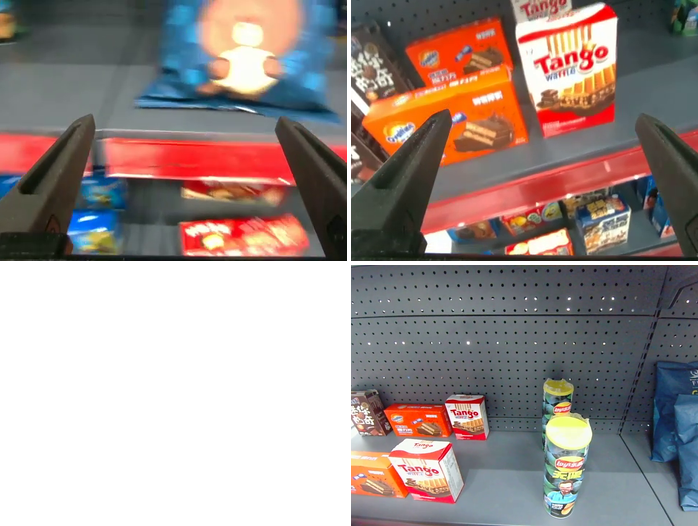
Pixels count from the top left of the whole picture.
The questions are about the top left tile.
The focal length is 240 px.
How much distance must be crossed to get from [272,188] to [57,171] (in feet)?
2.002

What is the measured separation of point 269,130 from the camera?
0.779 ft

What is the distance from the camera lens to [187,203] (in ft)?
2.122

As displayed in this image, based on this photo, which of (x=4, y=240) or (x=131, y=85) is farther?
(x=131, y=85)

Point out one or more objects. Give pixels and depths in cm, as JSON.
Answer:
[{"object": "blue chip bag", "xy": [247, 61], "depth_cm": 22.2}]

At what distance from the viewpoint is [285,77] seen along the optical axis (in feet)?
0.747

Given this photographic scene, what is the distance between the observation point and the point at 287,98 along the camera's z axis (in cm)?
24.5

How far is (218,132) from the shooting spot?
234 mm

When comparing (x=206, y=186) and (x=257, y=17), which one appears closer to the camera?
(x=257, y=17)

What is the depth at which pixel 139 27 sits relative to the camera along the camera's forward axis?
1.456 feet

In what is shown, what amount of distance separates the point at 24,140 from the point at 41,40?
242 mm

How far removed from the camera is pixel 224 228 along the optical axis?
18.87 inches

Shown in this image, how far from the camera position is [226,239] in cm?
46.5

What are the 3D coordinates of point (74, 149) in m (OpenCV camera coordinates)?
(-0.040, 0.007, 0.094)

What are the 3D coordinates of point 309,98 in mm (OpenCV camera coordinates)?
(139, -32, 243)

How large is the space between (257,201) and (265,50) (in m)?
0.518

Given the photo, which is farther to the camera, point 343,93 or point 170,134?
point 343,93

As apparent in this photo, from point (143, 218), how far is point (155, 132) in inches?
17.70
